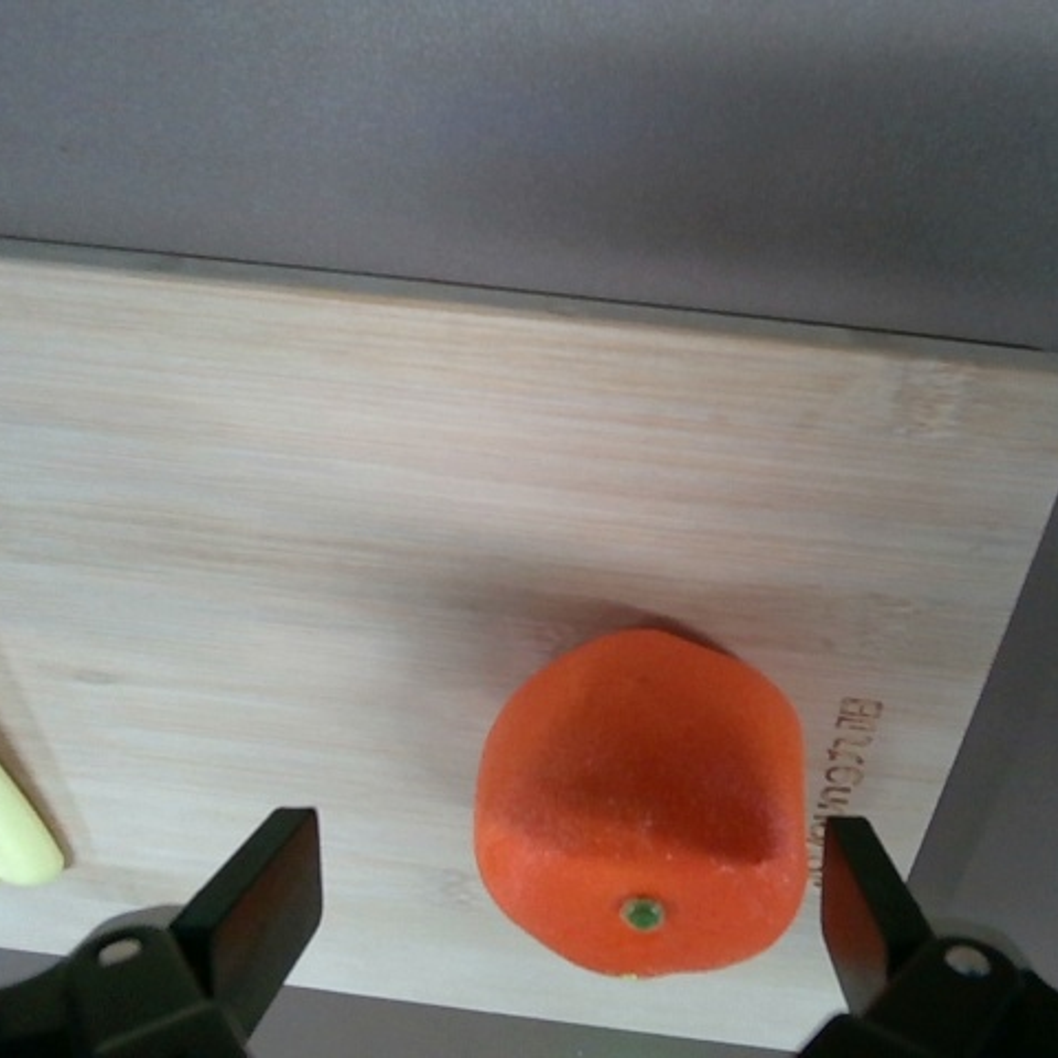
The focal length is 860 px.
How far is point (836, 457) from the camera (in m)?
0.175
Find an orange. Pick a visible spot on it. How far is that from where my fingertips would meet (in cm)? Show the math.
Where the fingertips would meet: at (572, 861), depth ≈ 16.4 cm
Orange: at (642, 796), depth ≈ 15.8 cm
Ahead = object depth − fingertip depth = 15.8 − 16.4 = -0.6 cm
Right of the fingertips ≈ 1.3 cm
Down from the fingertips ≈ -1.4 cm
Total distance = √(ahead² + right² + down²) = √((-0.6)² + 1.3² + (-1.4)²) = 2.0 cm
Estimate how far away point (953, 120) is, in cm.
15.5
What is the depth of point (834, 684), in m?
0.204
